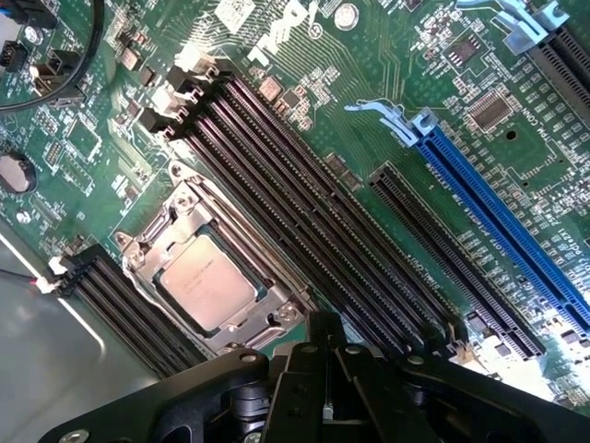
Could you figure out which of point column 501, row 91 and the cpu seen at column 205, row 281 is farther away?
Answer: the cpu seen at column 205, row 281
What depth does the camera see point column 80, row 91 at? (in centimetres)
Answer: 16.6 cm
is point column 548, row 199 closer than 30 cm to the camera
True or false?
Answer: true
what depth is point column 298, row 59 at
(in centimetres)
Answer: 13.2 cm
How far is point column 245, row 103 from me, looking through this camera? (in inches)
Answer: 5.4 in
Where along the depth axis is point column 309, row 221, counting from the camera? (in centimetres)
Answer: 15.2 cm
